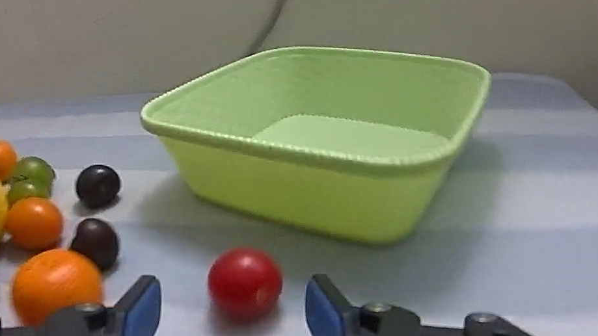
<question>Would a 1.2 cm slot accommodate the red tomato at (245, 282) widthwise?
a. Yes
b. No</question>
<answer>b. No</answer>
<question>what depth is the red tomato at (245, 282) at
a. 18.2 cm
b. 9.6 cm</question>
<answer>a. 18.2 cm</answer>
